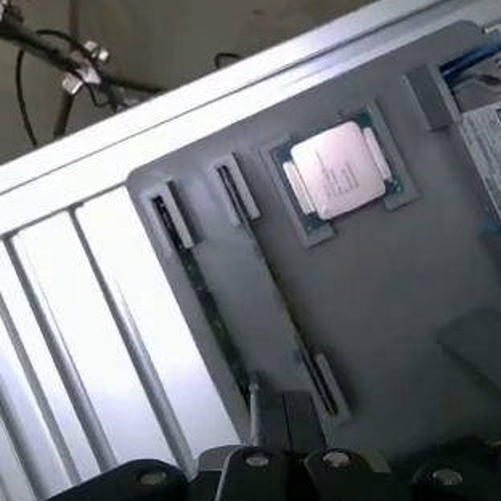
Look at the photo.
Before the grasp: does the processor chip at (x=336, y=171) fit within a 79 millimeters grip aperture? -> yes
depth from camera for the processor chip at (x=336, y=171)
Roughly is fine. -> The depth is 32 centimeters.
